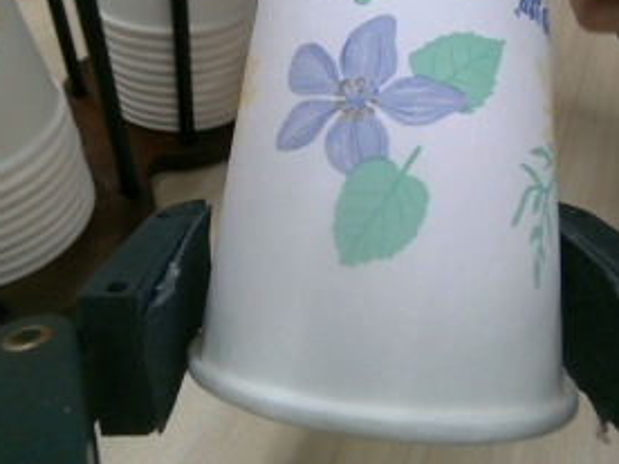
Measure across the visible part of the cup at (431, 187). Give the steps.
Actual size ≈ 4.5 cm
Edges: (227, 187), (555, 187)
Size in the image = 555 - 227 = 328 px
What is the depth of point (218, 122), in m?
0.230
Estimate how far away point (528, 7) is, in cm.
6.5
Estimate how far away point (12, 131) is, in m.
0.137
